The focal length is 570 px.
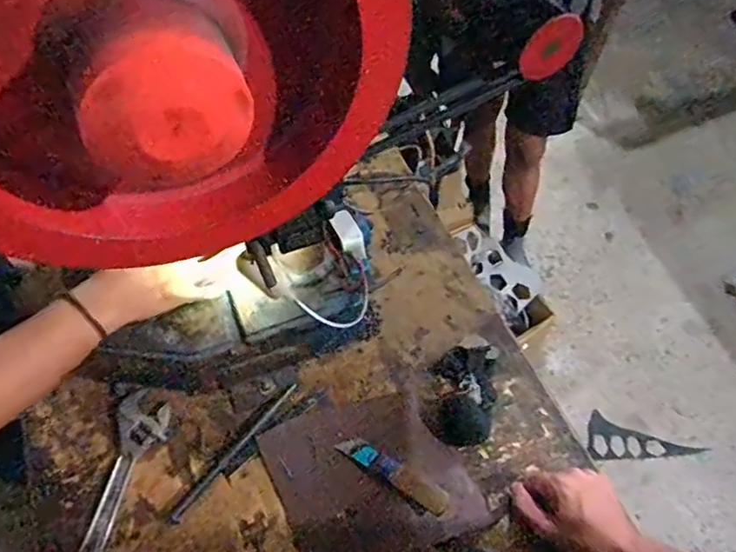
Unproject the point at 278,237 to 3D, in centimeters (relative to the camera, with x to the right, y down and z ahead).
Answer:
(-8.1, -3.4, 51.6)

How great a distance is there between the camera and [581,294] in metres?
1.69

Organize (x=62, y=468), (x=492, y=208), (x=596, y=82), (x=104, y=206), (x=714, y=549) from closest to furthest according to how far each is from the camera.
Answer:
(x=104, y=206) → (x=62, y=468) → (x=714, y=549) → (x=492, y=208) → (x=596, y=82)

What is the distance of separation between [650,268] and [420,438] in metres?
1.30

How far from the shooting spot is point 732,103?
6.583 feet

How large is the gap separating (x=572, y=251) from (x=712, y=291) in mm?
391

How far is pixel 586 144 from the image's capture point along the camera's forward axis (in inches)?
78.34

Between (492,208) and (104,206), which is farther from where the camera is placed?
(492,208)

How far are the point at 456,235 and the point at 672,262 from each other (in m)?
0.68

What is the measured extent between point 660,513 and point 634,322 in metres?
0.50

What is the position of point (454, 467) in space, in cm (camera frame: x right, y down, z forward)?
(9.7, 21.5, 64.6)

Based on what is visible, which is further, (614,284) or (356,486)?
(614,284)

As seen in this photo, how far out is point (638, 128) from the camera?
2.11m

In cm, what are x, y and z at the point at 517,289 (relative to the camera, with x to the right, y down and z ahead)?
(38.3, 3.6, 147.1)

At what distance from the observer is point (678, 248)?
6.210ft

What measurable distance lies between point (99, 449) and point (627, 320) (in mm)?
1412

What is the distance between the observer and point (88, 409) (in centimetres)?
69.1

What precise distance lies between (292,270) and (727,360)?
1.36 meters

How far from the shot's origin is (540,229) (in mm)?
1780

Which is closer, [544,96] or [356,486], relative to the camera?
[356,486]

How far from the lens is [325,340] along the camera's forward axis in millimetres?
736

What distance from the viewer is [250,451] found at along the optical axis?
666mm

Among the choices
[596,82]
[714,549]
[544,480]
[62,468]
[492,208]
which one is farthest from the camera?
[596,82]
